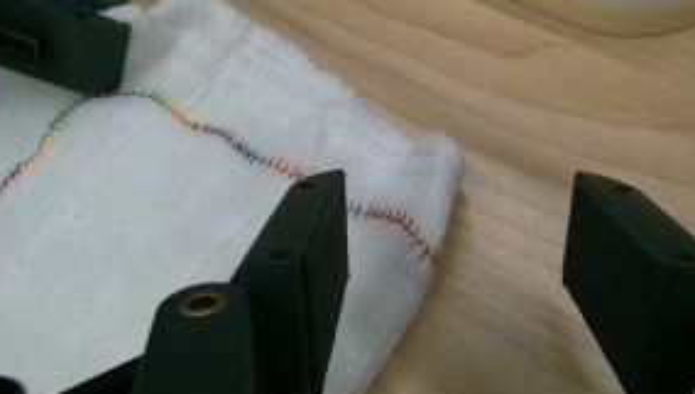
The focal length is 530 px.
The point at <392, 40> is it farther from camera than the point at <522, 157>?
Yes.

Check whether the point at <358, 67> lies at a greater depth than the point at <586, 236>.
Yes.

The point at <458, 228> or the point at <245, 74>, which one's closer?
The point at <458, 228>.

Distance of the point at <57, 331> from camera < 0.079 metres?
No.

